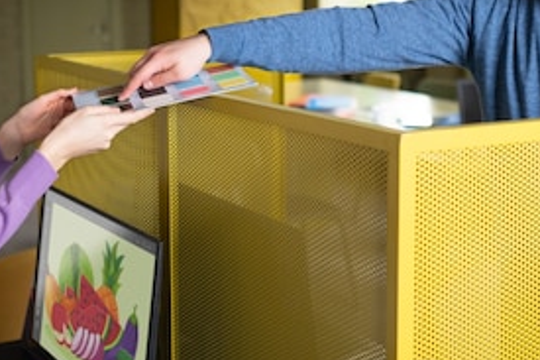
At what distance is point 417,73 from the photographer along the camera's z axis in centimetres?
758

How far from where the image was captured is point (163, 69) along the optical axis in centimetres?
169

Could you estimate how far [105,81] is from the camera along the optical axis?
205 centimetres

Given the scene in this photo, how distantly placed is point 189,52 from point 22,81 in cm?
648

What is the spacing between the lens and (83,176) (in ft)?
7.43

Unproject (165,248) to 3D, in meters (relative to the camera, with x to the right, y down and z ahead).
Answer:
(-0.17, 0.11, 1.83)

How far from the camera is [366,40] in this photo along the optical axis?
1.86 m

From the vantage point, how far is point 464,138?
1.29 meters

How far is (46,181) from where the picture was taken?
1553 millimetres

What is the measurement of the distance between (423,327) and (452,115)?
12.0ft

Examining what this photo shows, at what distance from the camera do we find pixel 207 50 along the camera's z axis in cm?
172

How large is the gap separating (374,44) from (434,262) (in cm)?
65

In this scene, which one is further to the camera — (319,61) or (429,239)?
(319,61)

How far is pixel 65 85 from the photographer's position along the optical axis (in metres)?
2.28

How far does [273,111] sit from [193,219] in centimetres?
34

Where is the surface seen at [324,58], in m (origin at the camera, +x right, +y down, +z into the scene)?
(0.09, -0.20, 1.82)

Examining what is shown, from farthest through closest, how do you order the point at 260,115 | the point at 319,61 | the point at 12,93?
the point at 12,93 > the point at 319,61 > the point at 260,115

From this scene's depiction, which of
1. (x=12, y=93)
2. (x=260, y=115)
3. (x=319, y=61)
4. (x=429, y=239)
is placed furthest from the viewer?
(x=12, y=93)

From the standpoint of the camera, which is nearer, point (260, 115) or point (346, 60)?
point (260, 115)

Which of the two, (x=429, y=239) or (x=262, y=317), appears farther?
(x=262, y=317)

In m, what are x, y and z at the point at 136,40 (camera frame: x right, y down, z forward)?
(-1.00, -1.04, 8.30)

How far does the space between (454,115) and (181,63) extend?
334cm

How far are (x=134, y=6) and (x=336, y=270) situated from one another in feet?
23.2
